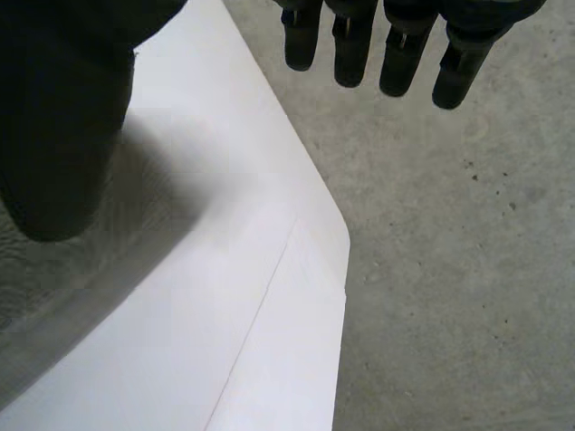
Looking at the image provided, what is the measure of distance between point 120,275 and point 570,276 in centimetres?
66.6

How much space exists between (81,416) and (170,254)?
0.095 m

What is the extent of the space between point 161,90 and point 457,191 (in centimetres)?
45.6

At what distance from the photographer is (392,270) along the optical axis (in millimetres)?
635

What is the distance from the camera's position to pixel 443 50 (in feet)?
1.537

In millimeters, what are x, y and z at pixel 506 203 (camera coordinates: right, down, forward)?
(332, -18, 540)

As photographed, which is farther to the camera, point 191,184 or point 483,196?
point 483,196

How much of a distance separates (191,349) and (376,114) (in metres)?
0.434

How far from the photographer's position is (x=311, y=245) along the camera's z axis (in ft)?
1.390

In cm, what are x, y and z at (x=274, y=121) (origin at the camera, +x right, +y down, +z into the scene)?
(-1.7, -12.8, 48.8)

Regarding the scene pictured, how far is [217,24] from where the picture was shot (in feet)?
1.444

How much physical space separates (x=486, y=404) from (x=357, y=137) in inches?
24.13

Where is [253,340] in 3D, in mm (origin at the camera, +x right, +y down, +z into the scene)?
(-24, 89, 254)

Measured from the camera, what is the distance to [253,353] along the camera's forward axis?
24.7 cm

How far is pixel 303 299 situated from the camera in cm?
34.8

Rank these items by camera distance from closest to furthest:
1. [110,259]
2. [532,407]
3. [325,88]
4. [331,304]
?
1. [110,259]
2. [331,304]
3. [325,88]
4. [532,407]

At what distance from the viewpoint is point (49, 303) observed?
0.145 m

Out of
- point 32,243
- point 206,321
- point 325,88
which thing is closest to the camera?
point 32,243

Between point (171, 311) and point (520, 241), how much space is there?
563 millimetres

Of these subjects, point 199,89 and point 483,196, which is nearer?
point 199,89

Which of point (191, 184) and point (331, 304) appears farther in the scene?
point (331, 304)

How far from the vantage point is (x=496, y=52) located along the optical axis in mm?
458

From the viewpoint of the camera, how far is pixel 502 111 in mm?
487
